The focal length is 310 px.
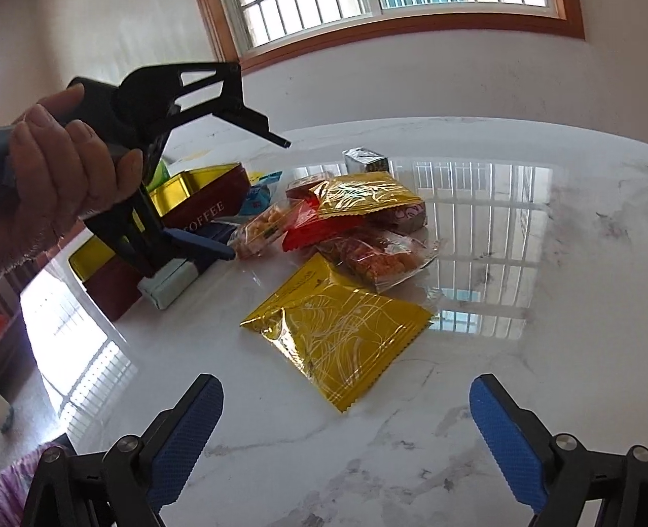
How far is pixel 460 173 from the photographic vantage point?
0.314 m

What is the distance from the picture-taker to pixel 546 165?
0.950 feet

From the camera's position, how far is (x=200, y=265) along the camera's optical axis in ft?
0.888

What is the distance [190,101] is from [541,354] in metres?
1.821

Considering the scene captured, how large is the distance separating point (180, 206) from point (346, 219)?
192mm

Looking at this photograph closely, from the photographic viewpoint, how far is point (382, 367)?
0.462 ft

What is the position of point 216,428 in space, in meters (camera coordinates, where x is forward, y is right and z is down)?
(0.140, -0.058, 0.085)

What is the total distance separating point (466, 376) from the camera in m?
0.128

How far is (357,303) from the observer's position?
0.532 feet

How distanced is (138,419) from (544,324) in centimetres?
26.1

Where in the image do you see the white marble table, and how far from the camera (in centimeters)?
(525,269), 18.0 centimeters

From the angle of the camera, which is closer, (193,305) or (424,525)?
(424,525)

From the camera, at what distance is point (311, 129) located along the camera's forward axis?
675mm

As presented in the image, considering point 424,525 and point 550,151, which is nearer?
point 424,525

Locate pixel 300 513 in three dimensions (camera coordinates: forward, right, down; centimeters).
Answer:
(9.6, -1.2, 9.9)

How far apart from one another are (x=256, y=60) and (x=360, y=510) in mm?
1494

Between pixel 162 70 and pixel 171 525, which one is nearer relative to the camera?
pixel 171 525

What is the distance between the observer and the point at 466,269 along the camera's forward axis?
19.7 centimetres
